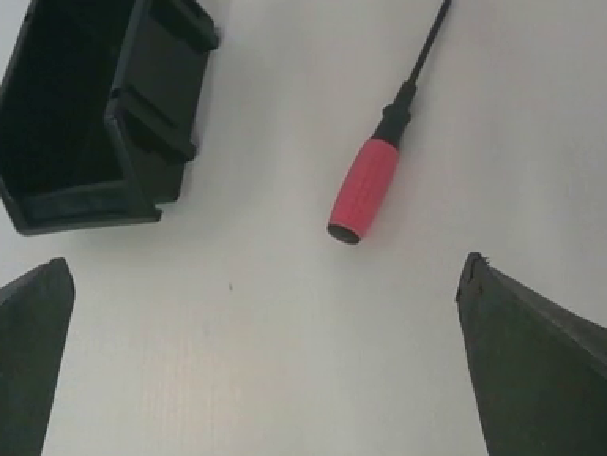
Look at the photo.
Say whether pixel (167, 41) is located less than 20 cm from the camera that shot this.
no
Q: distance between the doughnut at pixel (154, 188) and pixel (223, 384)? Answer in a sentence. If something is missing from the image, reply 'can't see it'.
can't see it
Tell me the distance from the viewpoint to the screwdriver. Answer in a sentence. If something is missing from the image, reply 'can't see it'.
The screwdriver sits about 34.1 cm away.
